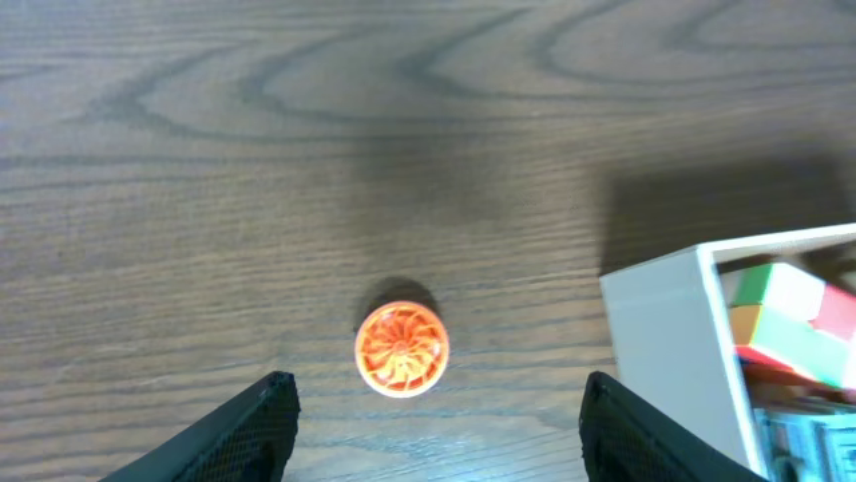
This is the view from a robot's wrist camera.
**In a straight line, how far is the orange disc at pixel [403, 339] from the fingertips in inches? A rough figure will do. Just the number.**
6

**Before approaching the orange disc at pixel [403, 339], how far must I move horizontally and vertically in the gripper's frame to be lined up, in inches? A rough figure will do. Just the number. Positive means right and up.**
-1, -3

